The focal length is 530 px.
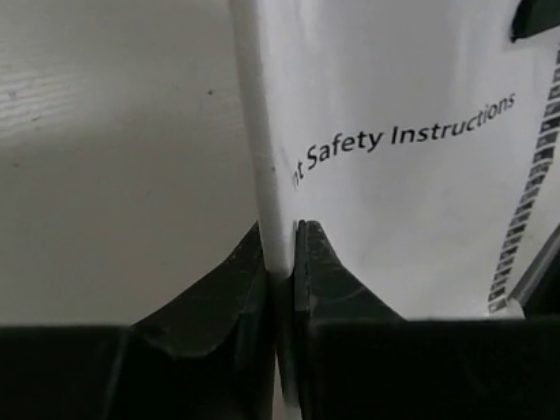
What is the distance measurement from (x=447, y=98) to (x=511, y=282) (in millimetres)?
333

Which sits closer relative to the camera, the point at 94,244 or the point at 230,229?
the point at 94,244

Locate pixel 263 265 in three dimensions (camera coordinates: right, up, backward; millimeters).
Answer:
(-3, -11, -108)

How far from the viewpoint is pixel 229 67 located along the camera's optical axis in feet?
0.843

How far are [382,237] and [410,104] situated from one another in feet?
0.161

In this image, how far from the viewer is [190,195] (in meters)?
0.229

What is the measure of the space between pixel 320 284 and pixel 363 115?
7.2 centimetres

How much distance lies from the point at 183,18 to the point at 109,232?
106mm

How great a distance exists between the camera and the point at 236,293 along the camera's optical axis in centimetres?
9.2

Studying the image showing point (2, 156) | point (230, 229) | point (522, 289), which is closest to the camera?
point (2, 156)

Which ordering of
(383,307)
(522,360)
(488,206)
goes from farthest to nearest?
(488,206)
(383,307)
(522,360)

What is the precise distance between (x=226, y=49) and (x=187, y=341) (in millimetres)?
211

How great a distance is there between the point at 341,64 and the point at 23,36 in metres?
0.120

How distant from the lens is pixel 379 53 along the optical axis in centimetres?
14.4

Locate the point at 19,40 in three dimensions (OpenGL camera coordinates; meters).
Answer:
(-0.092, 0.060, -0.188)

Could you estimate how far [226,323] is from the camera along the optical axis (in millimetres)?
78

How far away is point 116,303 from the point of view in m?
0.200

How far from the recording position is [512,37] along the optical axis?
0.536 feet

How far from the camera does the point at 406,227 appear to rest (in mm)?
189

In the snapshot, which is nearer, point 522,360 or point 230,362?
point 522,360

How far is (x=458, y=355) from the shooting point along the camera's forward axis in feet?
0.107

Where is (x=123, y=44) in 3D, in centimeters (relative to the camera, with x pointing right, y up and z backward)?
(-6.4, 6.8, -21.7)

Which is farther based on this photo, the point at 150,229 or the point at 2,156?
the point at 150,229
